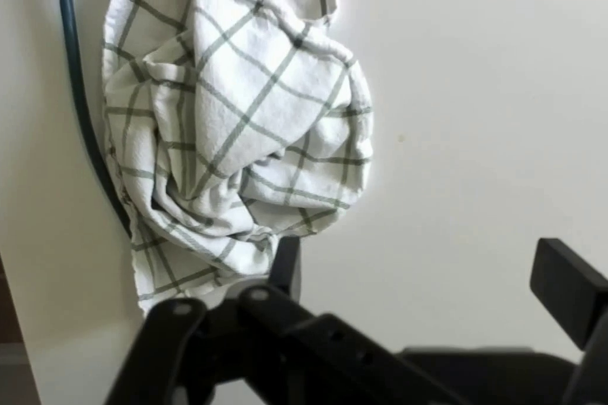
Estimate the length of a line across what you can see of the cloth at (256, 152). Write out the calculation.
Actual size ≈ 21.0 cm
Edges: (104, 156), (371, 150)
Size in the image = √((371 − 104)² + (156 − 150)²) = 267 px
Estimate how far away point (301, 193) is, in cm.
34.0
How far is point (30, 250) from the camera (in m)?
0.38
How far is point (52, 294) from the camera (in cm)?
39.3
